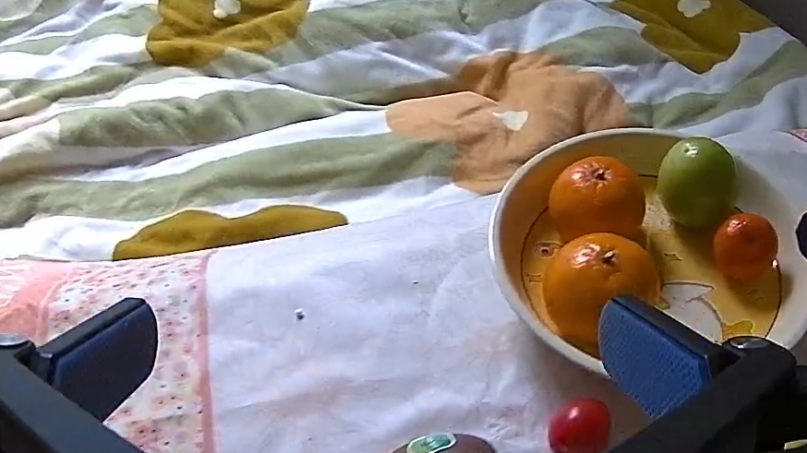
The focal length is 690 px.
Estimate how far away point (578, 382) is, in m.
0.341
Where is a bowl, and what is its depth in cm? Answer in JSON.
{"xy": [775, 307], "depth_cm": 34.7}
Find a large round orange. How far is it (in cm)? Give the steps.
Position in the image: (590, 270)
Edges: (549, 325), (642, 247)
Apparent span = sqrt((642 - 549)^2 + (325 - 247)^2) = 121 px
Physical span: about 6.3 cm
Depth = focal length * physical span / apparent span = 690 * 6.3 / 121 = 35.9 cm
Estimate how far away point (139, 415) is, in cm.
34.7
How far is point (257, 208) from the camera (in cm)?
73.7
